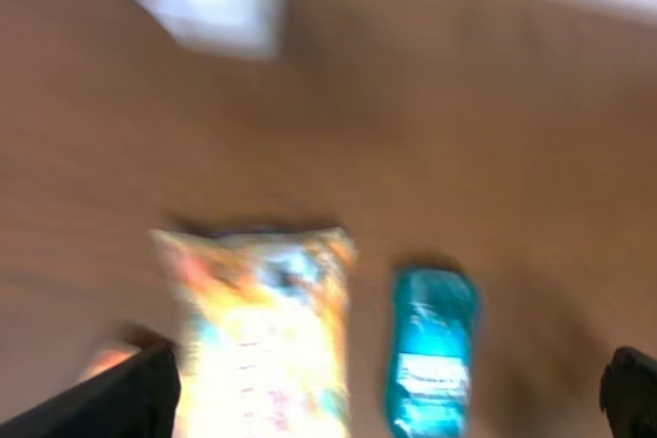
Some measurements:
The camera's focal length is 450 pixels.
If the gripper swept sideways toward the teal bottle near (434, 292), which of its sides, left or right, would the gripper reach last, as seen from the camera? right
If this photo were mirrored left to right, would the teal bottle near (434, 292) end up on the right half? no
